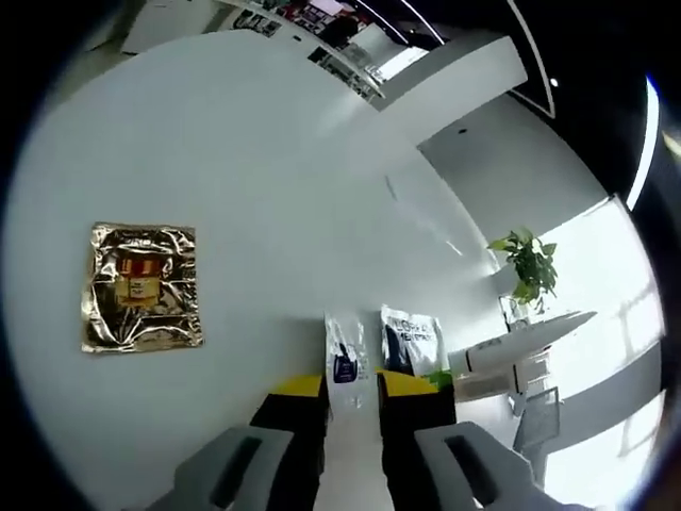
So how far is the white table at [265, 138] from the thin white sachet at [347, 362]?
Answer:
approximately 7.8 inches
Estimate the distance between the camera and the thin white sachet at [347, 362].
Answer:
approximately 5.1 inches
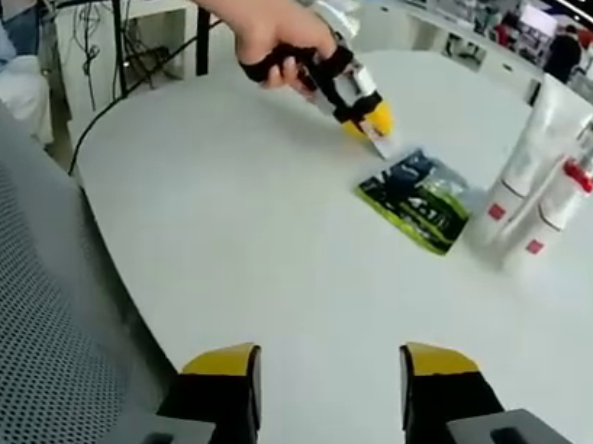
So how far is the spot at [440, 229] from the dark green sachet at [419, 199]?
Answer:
approximately 1.7 inches
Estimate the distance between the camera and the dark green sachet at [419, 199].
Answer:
approximately 12.5 inches
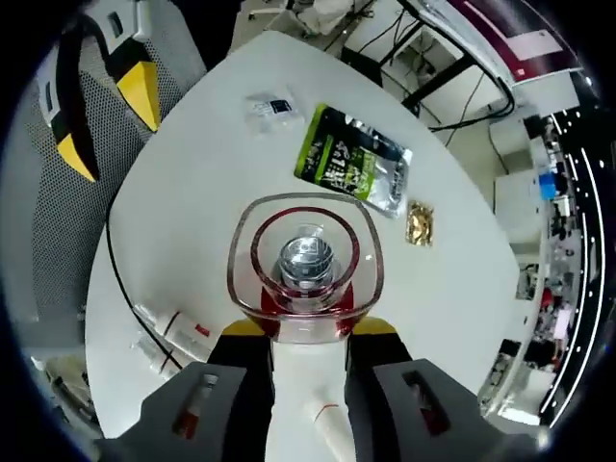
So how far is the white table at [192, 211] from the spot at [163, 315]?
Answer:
approximately 4.3 inches
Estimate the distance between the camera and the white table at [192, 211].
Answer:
approximately 7.1 inches
